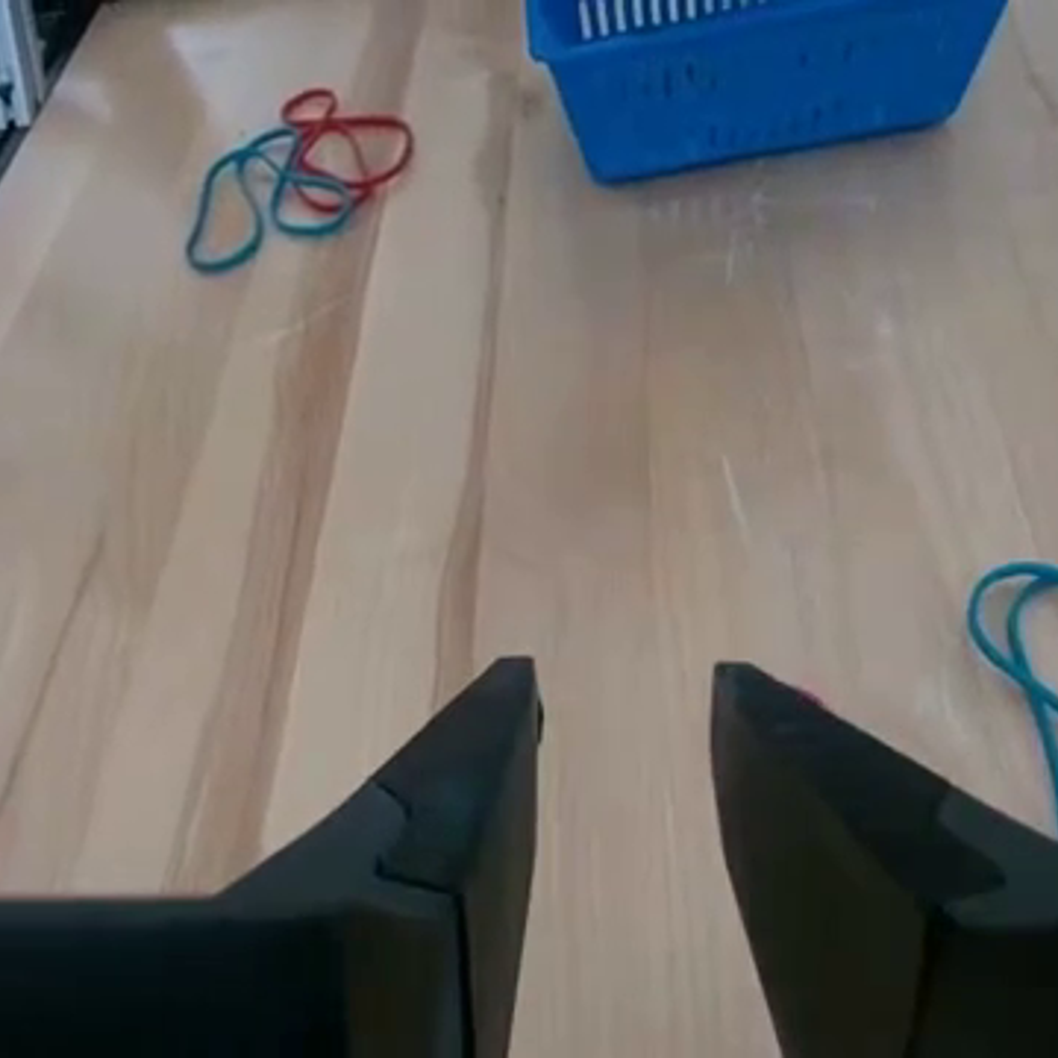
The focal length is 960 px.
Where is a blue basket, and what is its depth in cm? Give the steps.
Location: (703, 83)
Edges: (559, 91), (965, 91)
Span in pixels = 965 − 559 = 406 px
True span ≈ 13.4 cm
Distance = focal length × true span / span in pixels = 960 × 13.4 / 406 = 31.7 cm
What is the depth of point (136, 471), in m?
0.298
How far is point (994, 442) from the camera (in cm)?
25.0
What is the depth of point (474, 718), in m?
0.087
